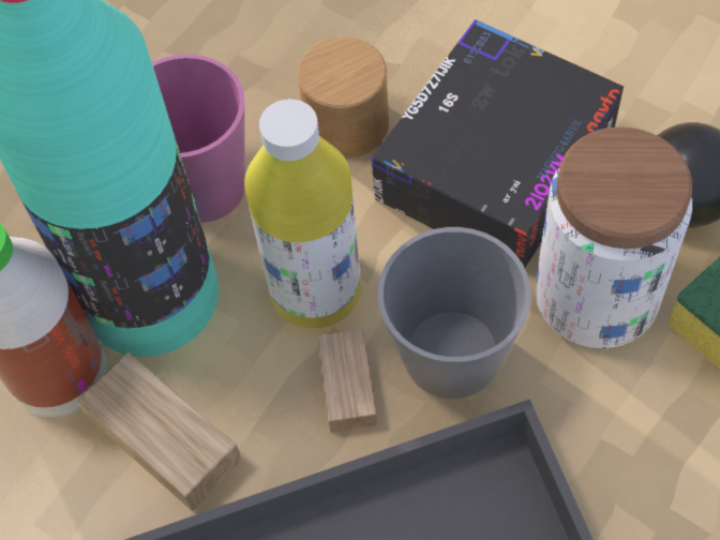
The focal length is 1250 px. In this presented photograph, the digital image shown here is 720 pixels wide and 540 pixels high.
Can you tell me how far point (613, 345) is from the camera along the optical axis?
76.4cm

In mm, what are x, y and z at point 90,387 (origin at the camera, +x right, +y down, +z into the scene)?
(-163, 71, 763)

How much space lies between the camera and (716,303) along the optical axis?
2.433 feet

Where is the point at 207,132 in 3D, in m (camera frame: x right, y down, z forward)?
(-0.102, -0.092, 0.836)

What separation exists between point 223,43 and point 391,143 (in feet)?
0.597

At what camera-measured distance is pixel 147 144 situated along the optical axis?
2.048ft

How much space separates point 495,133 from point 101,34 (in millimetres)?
300

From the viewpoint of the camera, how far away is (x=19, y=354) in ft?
2.270

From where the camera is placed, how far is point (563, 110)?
80.1cm

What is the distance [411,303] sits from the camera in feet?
2.498

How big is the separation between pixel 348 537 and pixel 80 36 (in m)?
0.323

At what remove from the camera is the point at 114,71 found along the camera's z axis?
0.583 metres

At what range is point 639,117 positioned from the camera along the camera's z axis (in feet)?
2.811

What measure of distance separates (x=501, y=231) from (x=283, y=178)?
0.169 m

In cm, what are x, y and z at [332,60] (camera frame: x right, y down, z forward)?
(-1.8, -13.7, 81.9)

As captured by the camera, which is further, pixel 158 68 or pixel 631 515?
pixel 158 68

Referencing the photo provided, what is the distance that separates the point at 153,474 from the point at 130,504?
0.076 ft

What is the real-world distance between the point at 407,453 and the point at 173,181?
7.99 inches

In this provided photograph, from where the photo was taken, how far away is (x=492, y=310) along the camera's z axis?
2.504 ft
